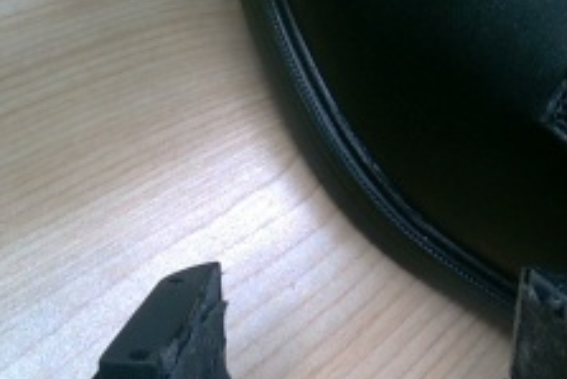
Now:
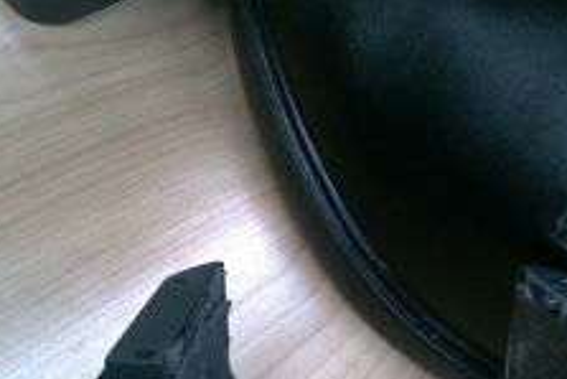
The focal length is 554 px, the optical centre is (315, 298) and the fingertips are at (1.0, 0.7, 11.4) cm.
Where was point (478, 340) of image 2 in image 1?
[475, 247]
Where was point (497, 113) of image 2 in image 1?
[491, 0]
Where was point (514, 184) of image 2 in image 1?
[507, 70]
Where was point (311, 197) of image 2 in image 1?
[307, 104]
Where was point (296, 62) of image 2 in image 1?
out of view
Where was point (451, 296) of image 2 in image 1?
[442, 195]
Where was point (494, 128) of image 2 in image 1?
[489, 15]
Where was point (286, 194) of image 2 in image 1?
[280, 102]
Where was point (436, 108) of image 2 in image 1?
out of view
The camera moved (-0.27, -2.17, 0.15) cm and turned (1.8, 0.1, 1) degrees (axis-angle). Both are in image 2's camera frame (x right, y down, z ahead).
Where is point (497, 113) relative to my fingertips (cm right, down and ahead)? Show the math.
Same point in image 1: (491, 0)
Lens distortion: small
Without the rotation = (491, 0) rotated by (-1.8, -0.1, -1) degrees = (482, 19)
Shift in y = 19 − 113 = -94 px
Pixels from centre = 19 − 298 = -279 px
Depth = (focal length × move down − pixels from centre × move ahead) / shift = (554 × (-2.17) − (-279) × 0.15) / (-94) = (-1202.18 − (-41.85)) / (-94) = -1160.33 / (-94) = 12.3 cm
Right of the camera = (x − centre x) × depth / focal length = (497 − 315) × 12.3 / 554 = 4.0 cm
Down from the camera = (y − centre y) × depth / focal length = (113 − 298) × 12.3 / 554 = -4.1 cm
Offset = (right, down, depth) − fingertips = (4.0, -4.1, 12.3) − (1.0, 0.7, 11.4) = (3.0, -4.8, 0.9) cm
Between the fingers? no
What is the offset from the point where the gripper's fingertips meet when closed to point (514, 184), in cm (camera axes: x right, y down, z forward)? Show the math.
Same point in image 1: (507, 70)
Lens distortion: small
Without the rotation = (507, 70) rotated by (-1.8, -0.1, -1) degrees = (500, 87)
Shift in y = 87 − 184 = -97 px
Pixels from centre = 87 − 298 = -211 px
Depth = (focal length × move down − pixels from centre × move ahead) / shift = (554 × (-2.17) − (-211) × 0.15) / (-97) = (-1202.18 − (-31.65)) / (-97) = -1170.53 / (-97) = 12.1 cm
Right of the camera = (x − centre x) × depth / focal length = (514 − 315) × 12.1 / 554 = 4.3 cm
Down from the camera = (y − centre y) × depth / focal length = (184 − 298) × 12.1 / 554 = -2.5 cm
Offset = (right, down, depth) − fingertips = (4.3, -2.5, 12.1) − (1.0, 0.7, 11.4) = (3.3, -3.2, 0.7) cm
Between the fingers? no
